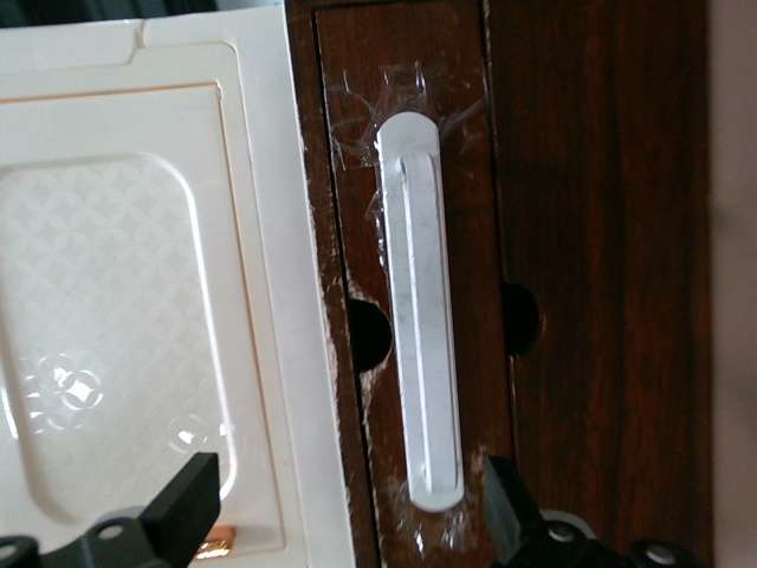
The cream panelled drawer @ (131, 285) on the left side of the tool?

Yes.

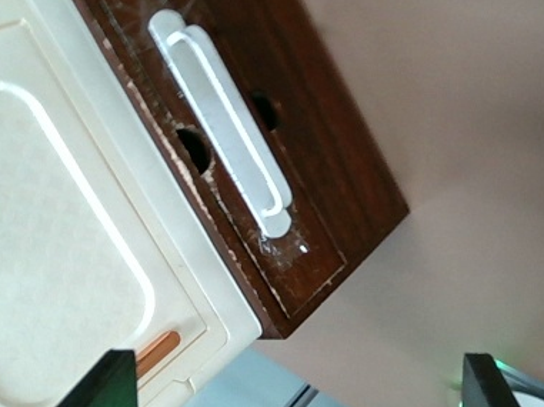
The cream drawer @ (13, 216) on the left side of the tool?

Yes.

